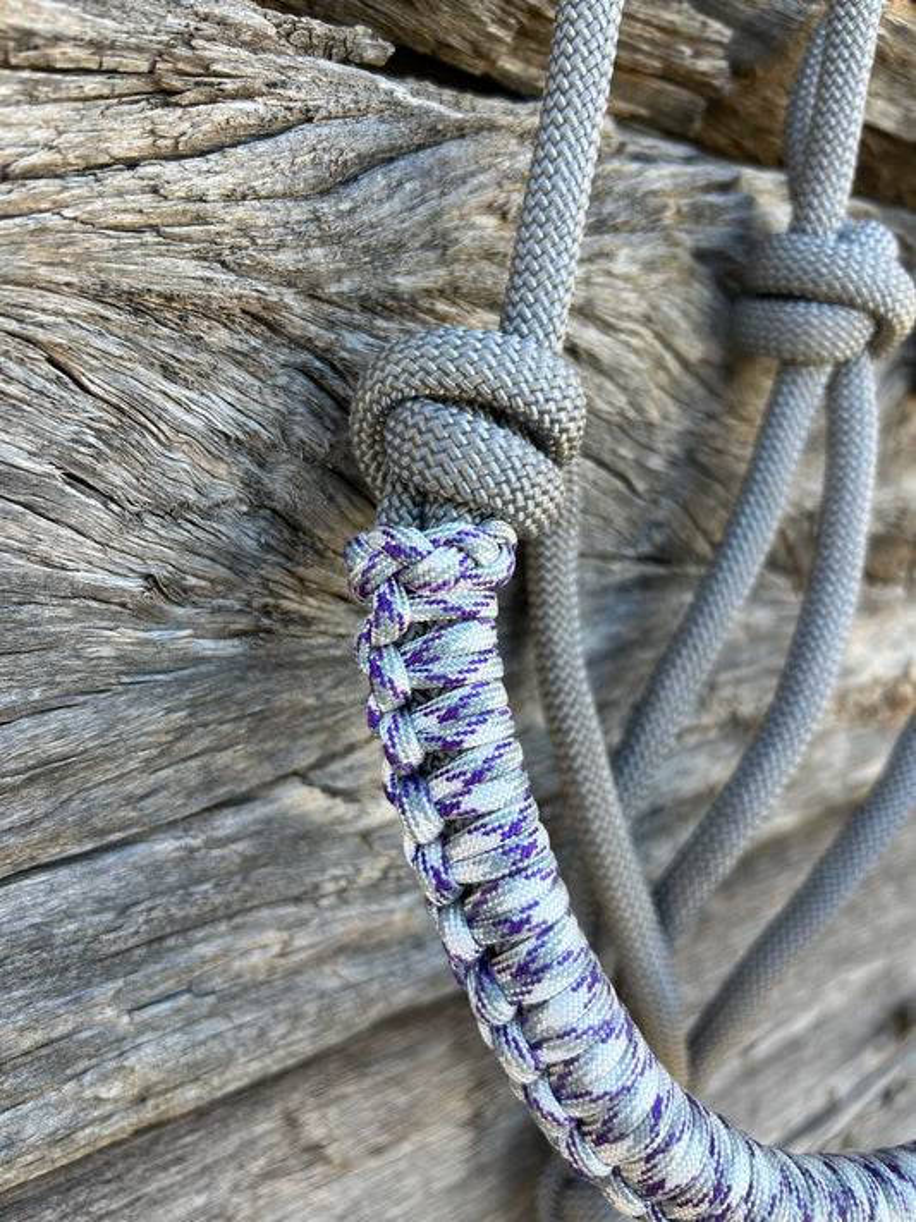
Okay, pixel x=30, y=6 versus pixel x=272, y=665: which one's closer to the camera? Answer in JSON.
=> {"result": "pixel x=30, y=6"}
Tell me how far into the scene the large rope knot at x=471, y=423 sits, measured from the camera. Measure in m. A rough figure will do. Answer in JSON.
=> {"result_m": 0.21}
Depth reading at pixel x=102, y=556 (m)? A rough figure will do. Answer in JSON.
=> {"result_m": 0.21}
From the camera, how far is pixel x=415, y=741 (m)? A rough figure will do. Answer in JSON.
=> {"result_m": 0.20}
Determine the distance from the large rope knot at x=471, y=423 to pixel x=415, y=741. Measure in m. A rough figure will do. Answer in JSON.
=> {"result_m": 0.04}
